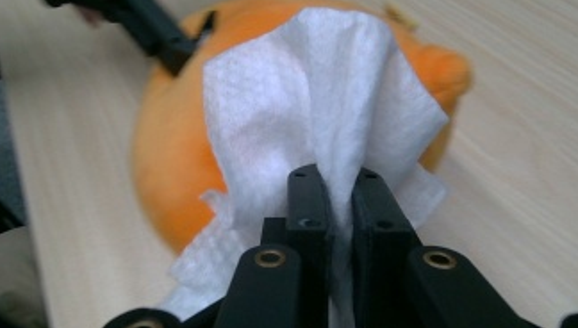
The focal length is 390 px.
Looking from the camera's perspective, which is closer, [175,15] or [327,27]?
[327,27]

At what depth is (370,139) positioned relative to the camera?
0.362 ft

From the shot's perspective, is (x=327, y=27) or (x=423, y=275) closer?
(x=423, y=275)

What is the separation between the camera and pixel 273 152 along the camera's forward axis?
11.0 cm

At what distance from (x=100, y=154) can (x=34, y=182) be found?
0.041 meters

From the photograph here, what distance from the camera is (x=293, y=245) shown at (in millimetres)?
73

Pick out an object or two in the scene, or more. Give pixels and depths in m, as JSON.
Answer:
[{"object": "white wipe", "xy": [314, 106], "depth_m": 0.106}]

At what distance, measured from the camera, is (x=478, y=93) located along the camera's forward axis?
8.94 inches

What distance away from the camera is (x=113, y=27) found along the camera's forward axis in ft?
1.062

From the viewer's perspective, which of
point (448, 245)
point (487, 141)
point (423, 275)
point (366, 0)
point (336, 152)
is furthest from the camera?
point (366, 0)

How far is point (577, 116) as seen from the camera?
0.208 m

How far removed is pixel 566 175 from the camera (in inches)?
7.42

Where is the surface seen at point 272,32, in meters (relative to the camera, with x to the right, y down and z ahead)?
(-0.005, -0.039, 0.115)

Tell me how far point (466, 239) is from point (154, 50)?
6.29 inches

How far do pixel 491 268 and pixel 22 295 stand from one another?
12.36 inches

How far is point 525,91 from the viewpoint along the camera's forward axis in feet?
0.734

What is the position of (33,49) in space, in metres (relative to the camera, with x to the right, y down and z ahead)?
(-0.211, -0.095, 0.320)

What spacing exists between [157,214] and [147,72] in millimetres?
190
